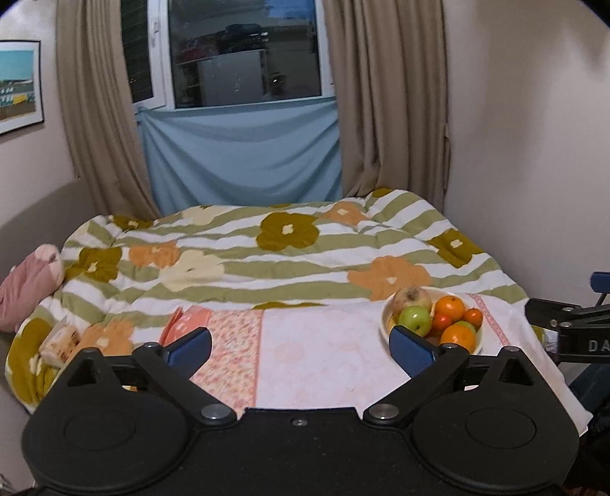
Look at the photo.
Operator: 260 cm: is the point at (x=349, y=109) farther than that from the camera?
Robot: Nope
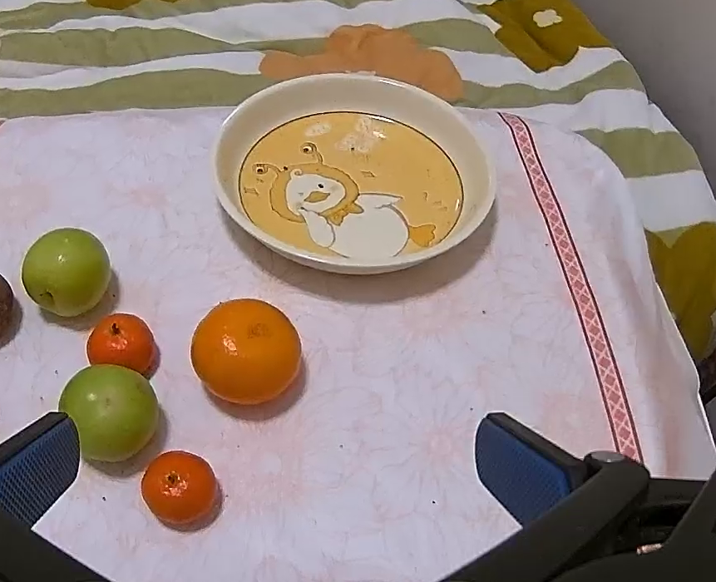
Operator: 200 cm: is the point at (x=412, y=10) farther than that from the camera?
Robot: Nope
